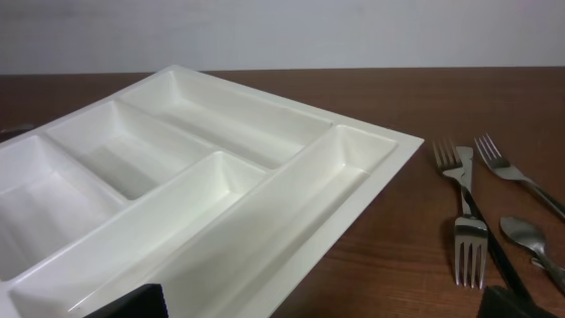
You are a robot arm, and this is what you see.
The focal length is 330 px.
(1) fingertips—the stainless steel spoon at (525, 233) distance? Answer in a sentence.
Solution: That's about 255mm.
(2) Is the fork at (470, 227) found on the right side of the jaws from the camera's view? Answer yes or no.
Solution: Yes
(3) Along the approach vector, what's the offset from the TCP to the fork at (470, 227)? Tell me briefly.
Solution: Still 164mm.
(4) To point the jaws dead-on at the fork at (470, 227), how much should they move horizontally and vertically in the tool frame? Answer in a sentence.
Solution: Shift 128mm right and 80mm down.
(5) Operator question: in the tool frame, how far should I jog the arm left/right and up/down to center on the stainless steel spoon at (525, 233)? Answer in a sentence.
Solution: Move the gripper 175mm right and 86mm down.
